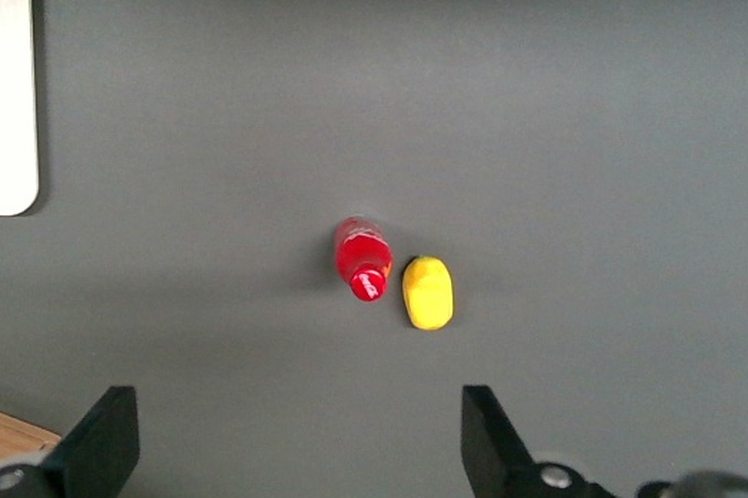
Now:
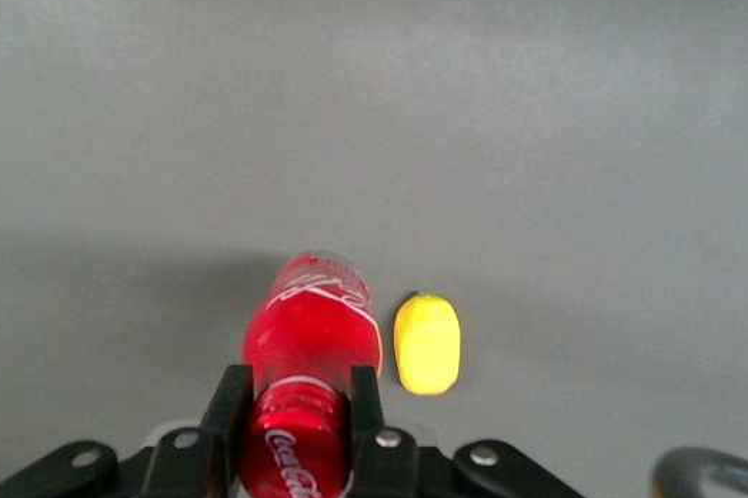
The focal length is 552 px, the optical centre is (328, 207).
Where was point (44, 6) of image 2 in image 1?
[117, 74]
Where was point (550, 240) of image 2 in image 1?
[508, 207]
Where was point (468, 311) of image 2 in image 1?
[454, 265]
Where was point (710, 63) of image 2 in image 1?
[607, 68]
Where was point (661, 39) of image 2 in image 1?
[571, 54]
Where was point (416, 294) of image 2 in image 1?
[416, 257]
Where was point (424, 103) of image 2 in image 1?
[407, 117]
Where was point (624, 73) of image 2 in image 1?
[548, 81]
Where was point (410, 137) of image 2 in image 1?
[399, 143]
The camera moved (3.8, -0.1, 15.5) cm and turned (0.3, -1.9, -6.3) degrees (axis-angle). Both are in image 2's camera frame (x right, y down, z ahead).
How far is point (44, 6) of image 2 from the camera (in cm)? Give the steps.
Same point in image 1: (117, 74)
Lens distortion: small
Corrected for the turn = (117, 74) rotated by (-0.3, 1.9, 6.3) degrees = (153, 58)
Disparity in x = 153 − 44 = 109 px
Pixels from centre = 153 − 328 = -175 px
Depth = (focal length × move right − pixels from centre × move ahead) ÷ disparity = (552 × 3.8 − (-175) × 15.5) ÷ 109 = (2097.6 − (-2712.5)) ÷ 109 = 4810.1 ÷ 109 = 44.1 cm
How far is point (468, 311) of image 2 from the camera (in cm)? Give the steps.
Same point in image 1: (454, 265)
Lens distortion: small
Corrected for the turn = (454, 265) rotated by (-0.3, 1.9, 6.3) degrees = (466, 283)
Disparity in y = 283 − 311 = -28 px
Pixels from centre = 283 − 207 = 76 px
Depth = (focal length × move down − pixels from centre × move ahead) ÷ disparity = (552 × (-0.1) − 76 × 15.5) ÷ (-28) = (-55.2 − 1178) ÷ (-28) = -1233.2 ÷ (-28) = 44.0 cm
